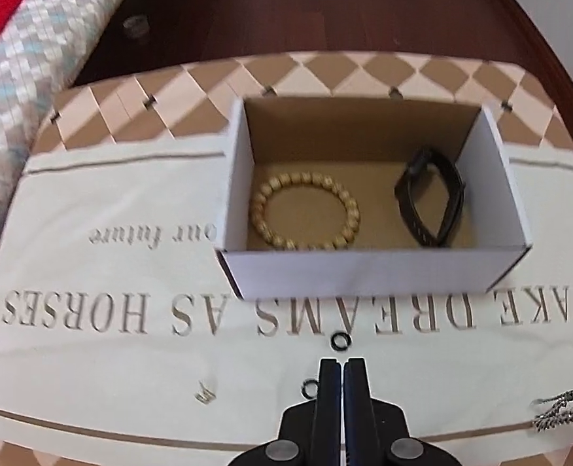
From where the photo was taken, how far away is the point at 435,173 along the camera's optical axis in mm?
312

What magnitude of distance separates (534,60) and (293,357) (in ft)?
4.54

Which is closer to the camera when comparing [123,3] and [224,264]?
[224,264]

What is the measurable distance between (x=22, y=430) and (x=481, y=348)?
1.126 ft

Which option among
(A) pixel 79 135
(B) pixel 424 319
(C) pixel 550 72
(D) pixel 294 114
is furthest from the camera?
(C) pixel 550 72

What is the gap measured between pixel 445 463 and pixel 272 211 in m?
0.25

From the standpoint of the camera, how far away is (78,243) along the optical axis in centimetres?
30.2

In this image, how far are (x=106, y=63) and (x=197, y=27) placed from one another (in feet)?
1.06

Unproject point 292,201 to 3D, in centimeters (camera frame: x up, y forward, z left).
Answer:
(2.4, 30.4, -0.4)

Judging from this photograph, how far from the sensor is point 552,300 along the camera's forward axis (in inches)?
10.00

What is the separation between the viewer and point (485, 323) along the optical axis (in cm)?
25.0

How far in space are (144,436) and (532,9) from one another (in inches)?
63.14

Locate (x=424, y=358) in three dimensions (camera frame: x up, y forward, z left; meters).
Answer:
(-0.082, 0.243, -0.090)

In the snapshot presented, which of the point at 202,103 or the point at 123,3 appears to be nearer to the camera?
the point at 202,103

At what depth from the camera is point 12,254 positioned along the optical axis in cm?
30.1

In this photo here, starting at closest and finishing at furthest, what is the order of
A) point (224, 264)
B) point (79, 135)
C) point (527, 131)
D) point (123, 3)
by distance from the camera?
point (224, 264) < point (527, 131) < point (79, 135) < point (123, 3)

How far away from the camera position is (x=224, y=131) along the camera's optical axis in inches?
13.70

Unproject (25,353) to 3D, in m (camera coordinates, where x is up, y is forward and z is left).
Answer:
(-0.087, 0.257, 0.209)

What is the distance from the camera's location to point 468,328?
25.0cm

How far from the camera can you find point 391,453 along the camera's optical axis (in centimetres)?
7.1

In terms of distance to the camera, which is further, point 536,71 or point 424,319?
point 536,71

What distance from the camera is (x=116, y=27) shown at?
4.188ft

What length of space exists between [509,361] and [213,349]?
20.3cm
